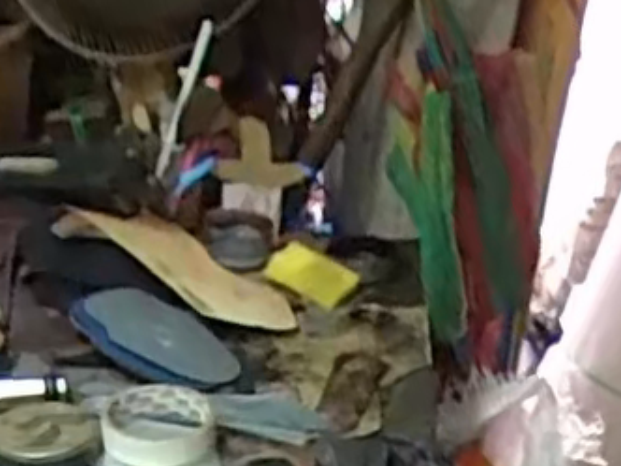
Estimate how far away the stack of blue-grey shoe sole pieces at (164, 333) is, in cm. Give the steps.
Endpoints: (72, 302), (238, 378)
Real size: about 16.1 cm
Apparent size = sqrt((238 - 72)^2 + (378 - 302)^2) = 183 px
Focal length: about 1110 px
Depth = focal length * real size / apparent size = 1110 * 16.1 / 183 = 97.7 cm
